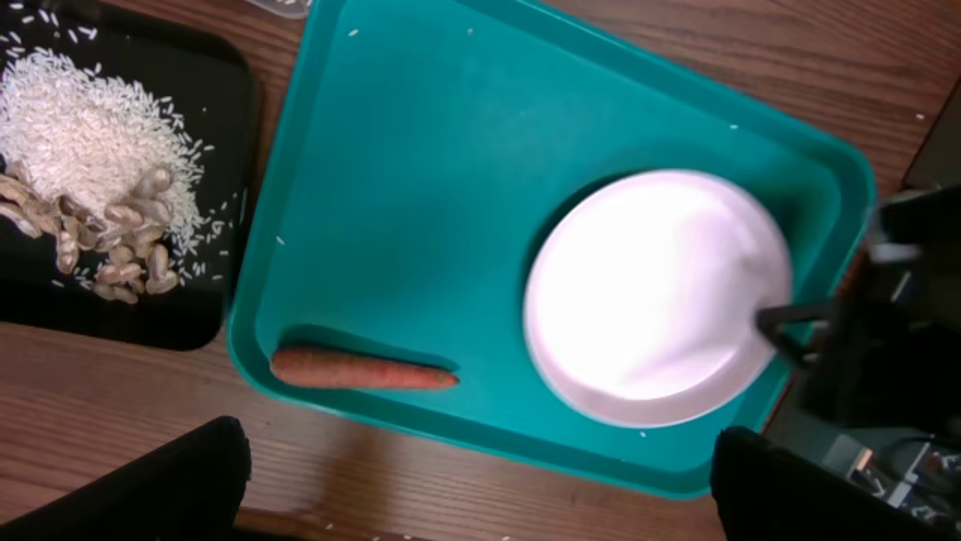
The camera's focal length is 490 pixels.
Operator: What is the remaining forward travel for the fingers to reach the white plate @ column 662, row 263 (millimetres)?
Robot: 254 mm
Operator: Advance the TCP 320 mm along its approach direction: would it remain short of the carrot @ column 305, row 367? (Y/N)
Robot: N
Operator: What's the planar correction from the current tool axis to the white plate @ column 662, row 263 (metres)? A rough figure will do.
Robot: right: 0.13 m, down: 0.08 m
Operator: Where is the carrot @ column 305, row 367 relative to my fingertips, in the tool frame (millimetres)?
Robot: left: 119 mm, down: 130 mm, forward: 195 mm
